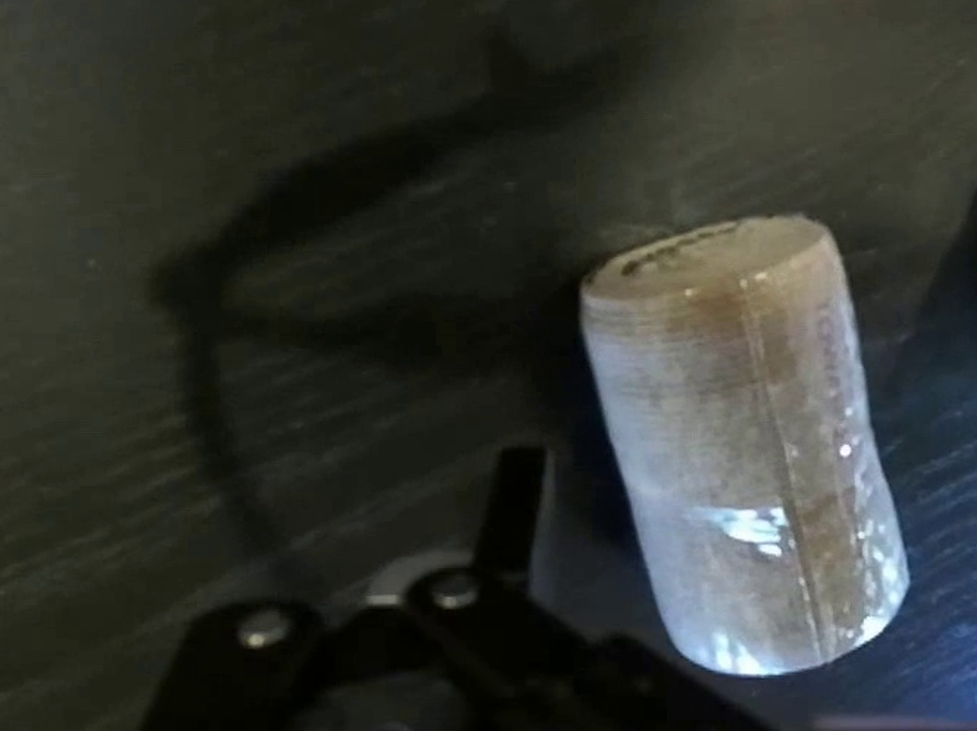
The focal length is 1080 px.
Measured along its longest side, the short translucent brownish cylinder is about 0.087 m.
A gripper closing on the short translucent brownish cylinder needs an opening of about 0.048 m.
